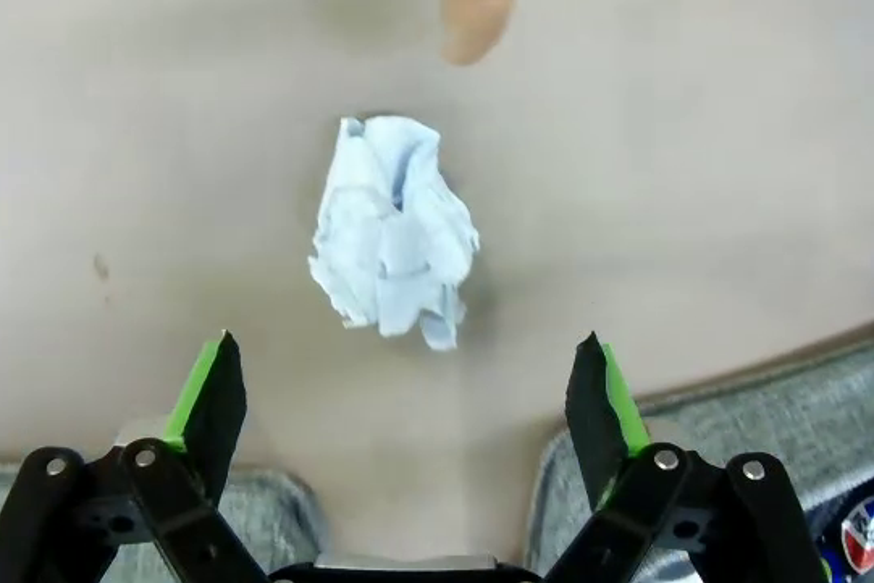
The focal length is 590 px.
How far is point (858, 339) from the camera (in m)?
0.221
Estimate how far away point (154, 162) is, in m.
0.195
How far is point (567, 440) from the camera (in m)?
0.213
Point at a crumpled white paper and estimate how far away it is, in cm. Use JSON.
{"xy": [396, 228], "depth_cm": 15.7}
